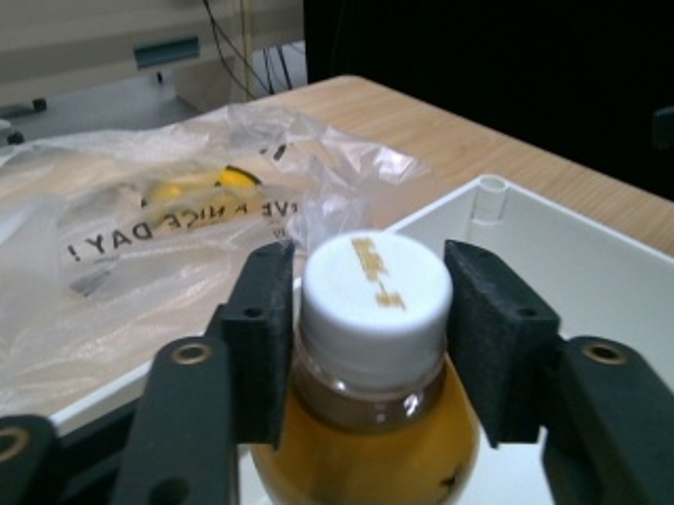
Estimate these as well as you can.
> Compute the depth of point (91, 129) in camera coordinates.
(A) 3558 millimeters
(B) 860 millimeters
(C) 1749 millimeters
C
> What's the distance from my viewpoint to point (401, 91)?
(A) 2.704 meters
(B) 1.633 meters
B
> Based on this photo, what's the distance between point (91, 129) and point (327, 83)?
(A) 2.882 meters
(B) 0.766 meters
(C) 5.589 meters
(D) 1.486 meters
D
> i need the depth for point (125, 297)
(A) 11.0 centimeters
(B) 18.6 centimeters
B
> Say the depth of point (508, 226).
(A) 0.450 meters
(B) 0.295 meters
B
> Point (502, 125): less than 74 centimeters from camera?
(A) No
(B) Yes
A
